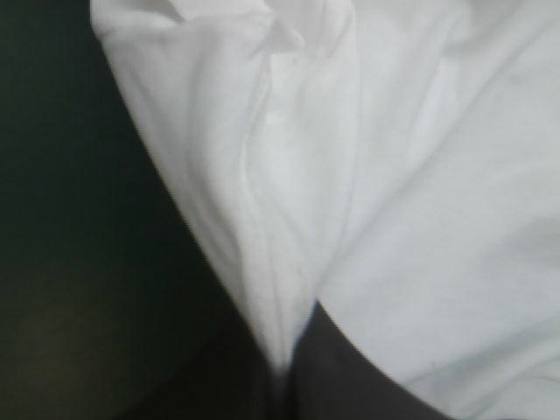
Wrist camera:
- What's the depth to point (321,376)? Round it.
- Roughly 0.07 meters from the viewpoint.
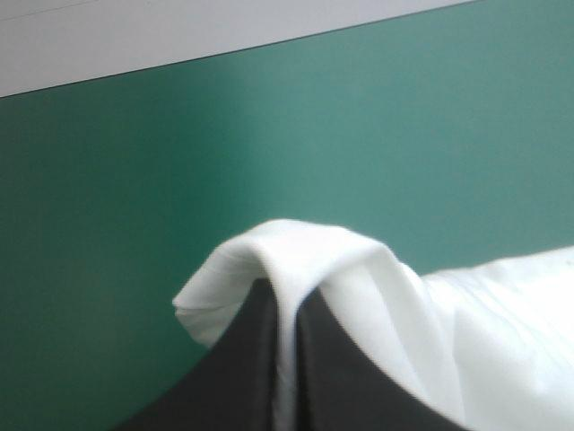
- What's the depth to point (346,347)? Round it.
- Roughly 0.08 meters from the viewpoint.
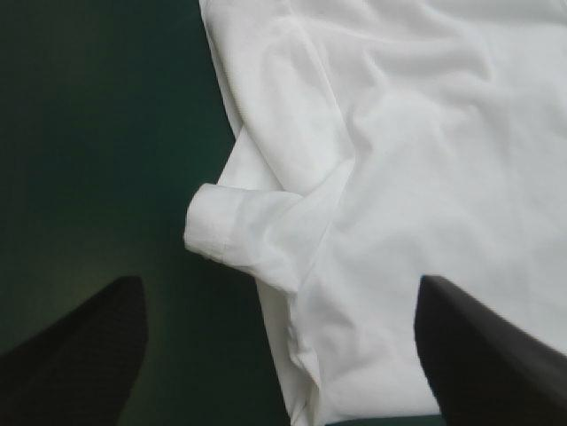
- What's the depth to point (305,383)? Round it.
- Roughly 0.25 meters from the viewpoint.
